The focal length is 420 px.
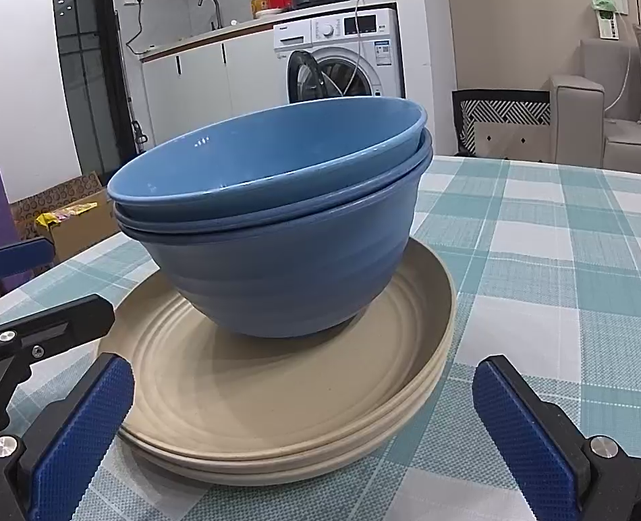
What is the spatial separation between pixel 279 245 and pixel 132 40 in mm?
2889

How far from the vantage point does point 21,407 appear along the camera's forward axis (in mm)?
195

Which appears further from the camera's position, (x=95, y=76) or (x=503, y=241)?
(x=95, y=76)

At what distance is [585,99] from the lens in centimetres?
109.2

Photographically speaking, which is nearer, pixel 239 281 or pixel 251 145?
pixel 239 281

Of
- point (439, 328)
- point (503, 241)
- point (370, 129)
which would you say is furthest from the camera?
point (503, 241)

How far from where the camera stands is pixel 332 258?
15.7 cm

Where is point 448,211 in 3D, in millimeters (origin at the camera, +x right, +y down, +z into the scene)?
(134, -50, 416)

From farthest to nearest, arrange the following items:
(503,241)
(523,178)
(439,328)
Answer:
(523,178) > (503,241) > (439,328)

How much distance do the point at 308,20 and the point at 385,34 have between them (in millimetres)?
382

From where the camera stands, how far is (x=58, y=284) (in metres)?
0.346

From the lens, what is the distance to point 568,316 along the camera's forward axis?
23.7cm

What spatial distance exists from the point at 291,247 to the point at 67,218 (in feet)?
4.034

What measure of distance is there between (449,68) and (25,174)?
2039 millimetres

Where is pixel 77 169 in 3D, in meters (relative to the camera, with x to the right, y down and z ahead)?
(-1.106, -0.408, 1.625)

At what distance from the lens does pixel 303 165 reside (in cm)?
27.3

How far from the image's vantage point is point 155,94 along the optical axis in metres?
2.477

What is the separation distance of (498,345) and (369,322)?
0.079 meters

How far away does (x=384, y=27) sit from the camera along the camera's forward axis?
5.021ft

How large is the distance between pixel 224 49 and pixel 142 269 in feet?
6.863

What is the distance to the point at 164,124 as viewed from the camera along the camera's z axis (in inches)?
100.80

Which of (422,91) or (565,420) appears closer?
(565,420)

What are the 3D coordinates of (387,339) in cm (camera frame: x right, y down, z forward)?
(3.5, 4.1, 21.2)
